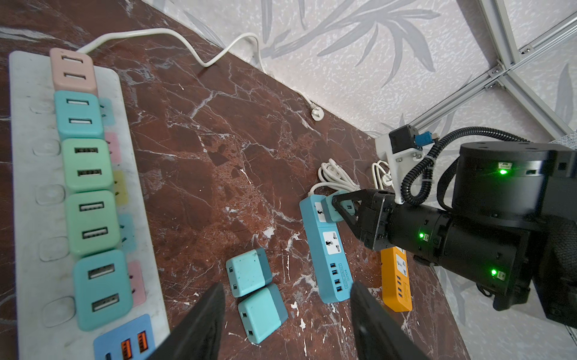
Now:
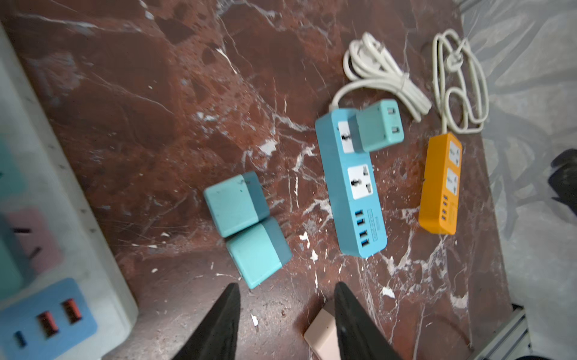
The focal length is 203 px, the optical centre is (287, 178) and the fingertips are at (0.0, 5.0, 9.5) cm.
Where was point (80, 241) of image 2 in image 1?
[157, 287]
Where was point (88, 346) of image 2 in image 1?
out of view
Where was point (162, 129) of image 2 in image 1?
[204, 216]
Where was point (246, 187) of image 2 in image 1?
[258, 258]
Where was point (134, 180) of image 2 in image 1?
[182, 250]
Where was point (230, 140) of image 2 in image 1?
[244, 226]
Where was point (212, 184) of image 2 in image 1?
[231, 257]
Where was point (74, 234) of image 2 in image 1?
[155, 281]
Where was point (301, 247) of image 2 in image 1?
[292, 315]
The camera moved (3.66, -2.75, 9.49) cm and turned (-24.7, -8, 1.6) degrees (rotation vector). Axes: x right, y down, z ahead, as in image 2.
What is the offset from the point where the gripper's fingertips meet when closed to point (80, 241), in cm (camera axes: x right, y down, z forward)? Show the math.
In image 1: (157, 287)
Lens distortion: small
Without the rotation = (157, 287) rotated by (24.7, 8, -1.6) degrees = (207, 189)
Shift in x = 207 - 80 = 127 px
Pixels from centre = 207 - 287 = -80 px
Depth = (focal length * move right - pixels from centre * move ahead) / shift = (203 * 3.66 - (-80) * 9.49) / 127 = (742.98 - (-759.2)) / 127 = 1502.18 / 127 = 11.8 cm
Right of the camera ~ -12.1 cm
Down from the camera ~ 3.5 cm
Offset = (right, down, depth) - fingertips = (-12.1, 3.5, 11.8) - (0.0, 5.0, 9.5) = (-12.1, -1.5, 2.3) cm
Between the fingers? no
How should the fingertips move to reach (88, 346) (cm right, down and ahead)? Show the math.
In image 1: out of view, so can't triangulate
Estimated depth ~ 11.5 cm
Right of the camera ~ -11.3 cm
Down from the camera ~ 9.0 cm
Offset = (right, down, depth) - fingertips = (-11.3, 9.0, 11.5) - (0.0, 5.0, 9.5) = (-11.3, 4.0, 2.0) cm
Between the fingers? no
